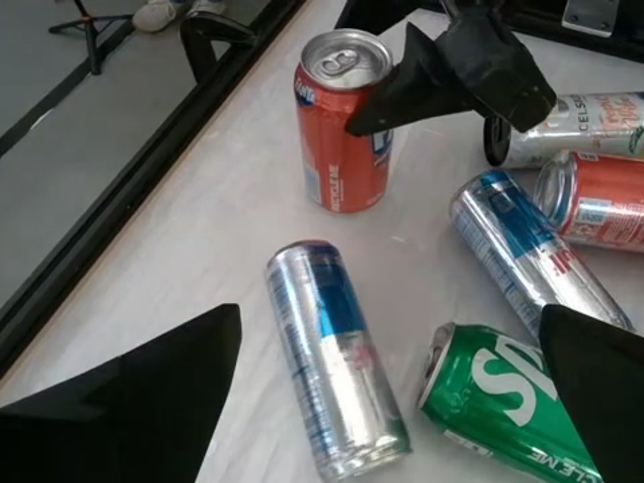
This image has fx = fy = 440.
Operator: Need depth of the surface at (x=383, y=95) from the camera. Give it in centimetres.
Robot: 23.5 cm
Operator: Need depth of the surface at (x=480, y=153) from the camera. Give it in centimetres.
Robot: 36.9 cm
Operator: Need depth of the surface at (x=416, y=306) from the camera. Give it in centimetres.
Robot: 29.8 cm
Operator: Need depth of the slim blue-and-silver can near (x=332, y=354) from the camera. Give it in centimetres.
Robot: 23.5 cm
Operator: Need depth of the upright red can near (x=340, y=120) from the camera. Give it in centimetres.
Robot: 25.4 cm
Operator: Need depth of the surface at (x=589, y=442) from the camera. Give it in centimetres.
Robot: 8.4 cm
